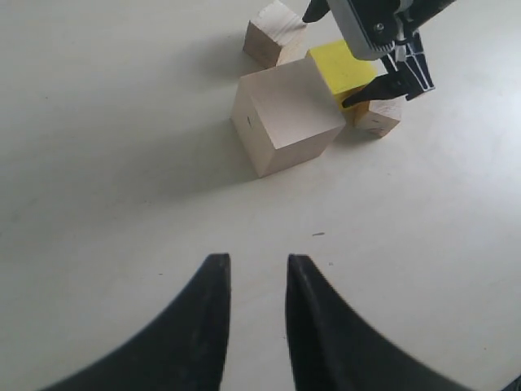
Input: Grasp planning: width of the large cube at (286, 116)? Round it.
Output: Around 11 centimeters.
